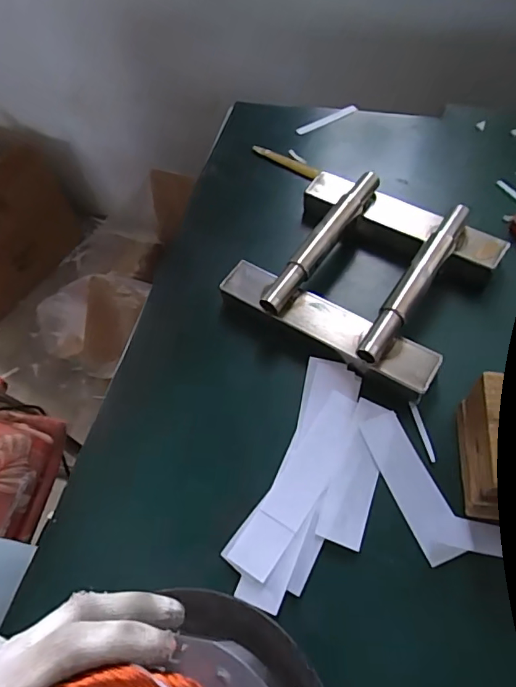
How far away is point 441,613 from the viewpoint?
315mm

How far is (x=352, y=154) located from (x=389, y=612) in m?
0.477

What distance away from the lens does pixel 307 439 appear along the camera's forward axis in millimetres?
373

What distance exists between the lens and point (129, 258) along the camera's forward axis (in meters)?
1.095

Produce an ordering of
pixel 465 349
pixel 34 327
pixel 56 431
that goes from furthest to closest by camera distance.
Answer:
pixel 34 327
pixel 56 431
pixel 465 349

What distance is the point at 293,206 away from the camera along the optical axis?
20.29 inches

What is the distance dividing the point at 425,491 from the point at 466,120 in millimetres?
433

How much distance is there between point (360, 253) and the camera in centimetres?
48.3

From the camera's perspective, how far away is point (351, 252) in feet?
1.605

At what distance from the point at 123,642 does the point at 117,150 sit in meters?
1.316

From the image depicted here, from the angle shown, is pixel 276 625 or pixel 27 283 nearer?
pixel 276 625

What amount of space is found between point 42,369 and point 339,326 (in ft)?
3.607

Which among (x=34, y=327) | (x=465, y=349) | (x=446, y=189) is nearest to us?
(x=465, y=349)

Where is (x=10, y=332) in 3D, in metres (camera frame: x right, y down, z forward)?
(-0.686, -0.030, 1.339)

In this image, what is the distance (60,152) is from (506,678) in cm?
144.5

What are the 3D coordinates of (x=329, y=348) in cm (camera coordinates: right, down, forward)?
(5.9, 0.4, 39.9)

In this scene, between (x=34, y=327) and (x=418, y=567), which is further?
(x=34, y=327)

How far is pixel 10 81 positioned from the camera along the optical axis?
119.1cm

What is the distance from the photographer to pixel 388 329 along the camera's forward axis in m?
0.381

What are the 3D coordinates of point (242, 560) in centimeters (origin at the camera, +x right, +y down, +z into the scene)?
(-1.0, 15.1, 33.3)

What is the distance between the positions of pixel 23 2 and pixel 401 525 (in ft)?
4.051

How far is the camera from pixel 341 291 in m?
0.459

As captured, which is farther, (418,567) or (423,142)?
(423,142)
